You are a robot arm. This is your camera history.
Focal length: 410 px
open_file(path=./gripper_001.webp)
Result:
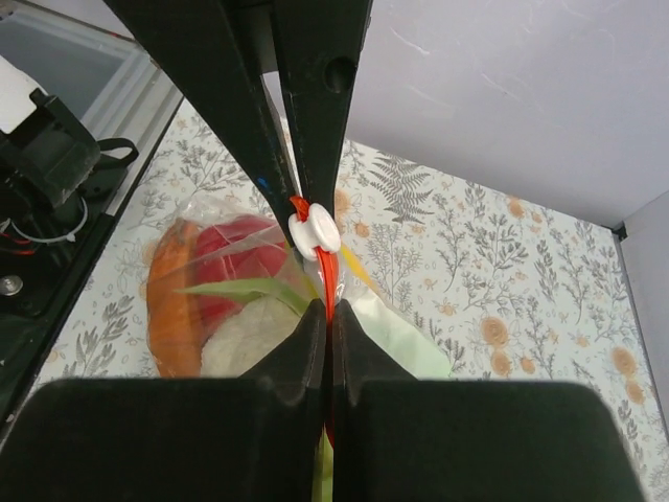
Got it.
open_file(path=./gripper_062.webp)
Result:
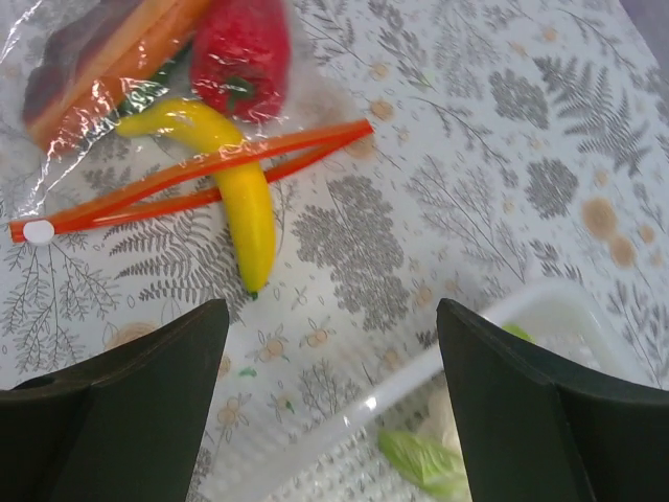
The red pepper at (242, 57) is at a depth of 28 cm.
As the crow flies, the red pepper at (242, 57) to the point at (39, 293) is 22 cm.
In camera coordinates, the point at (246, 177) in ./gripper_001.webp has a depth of 52 cm.
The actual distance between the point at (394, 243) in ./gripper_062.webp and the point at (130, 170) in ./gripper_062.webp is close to 22 cm.
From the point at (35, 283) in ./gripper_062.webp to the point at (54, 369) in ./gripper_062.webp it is 6 cm.
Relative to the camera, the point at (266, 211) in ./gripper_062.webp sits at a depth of 30 cm.
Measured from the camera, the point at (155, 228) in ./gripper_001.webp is 45 cm away.
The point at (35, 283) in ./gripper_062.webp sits 28 cm from the camera.
